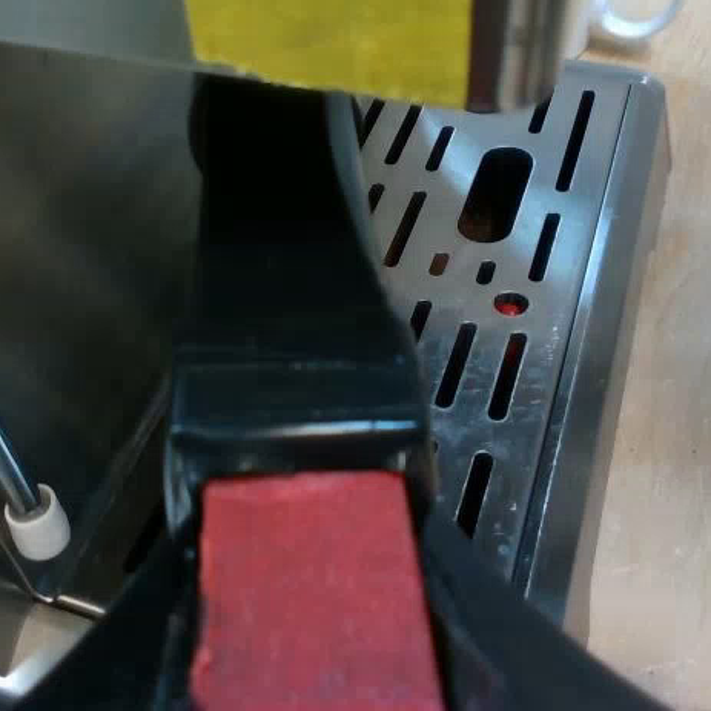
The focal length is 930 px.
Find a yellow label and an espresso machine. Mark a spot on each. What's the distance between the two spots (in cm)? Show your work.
Yellow label: pixel (386, 36), depth: about 7.9 cm
Espresso machine: pixel (31, 177), depth: about 19.1 cm
Gap across the image: about 5.9 cm
Depth gap = 19.1 - 7.9 = 11.2 cm
Straight-line distance = sqrt(gap across the image^2 + depth gap^2) = sqrt(5.9^2 + 11.2^2) = 12.7 cm
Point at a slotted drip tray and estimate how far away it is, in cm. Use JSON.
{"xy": [515, 220], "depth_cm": 32.2}
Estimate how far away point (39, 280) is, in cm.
20.2
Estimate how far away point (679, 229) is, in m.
0.395
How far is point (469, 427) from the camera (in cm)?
26.4
